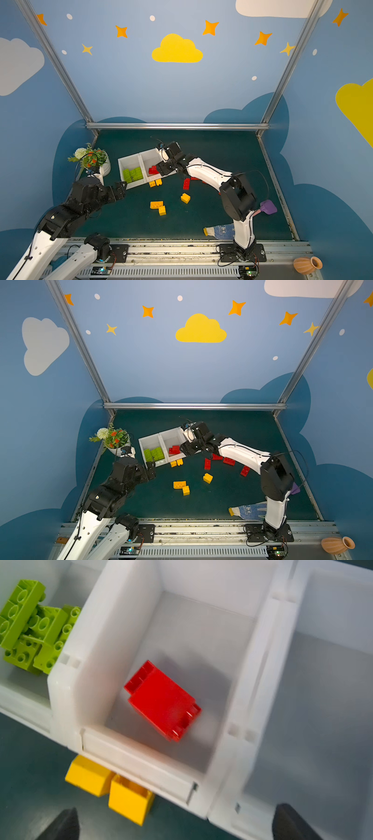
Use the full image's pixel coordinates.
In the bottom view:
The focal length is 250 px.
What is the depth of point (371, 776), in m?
0.195
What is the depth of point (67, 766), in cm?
23.3
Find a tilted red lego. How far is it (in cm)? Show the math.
Pixel: (162, 700)
Edge pixels: (132, 677), (189, 726)
Apparent size = √((189 - 132)² + (726 - 677)²) = 75 px
True size ≈ 6.2 cm
Depth = focal length · true size / apparent size = 250 · 6.2 / 75 = 20.7 cm
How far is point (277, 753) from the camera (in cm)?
20.8
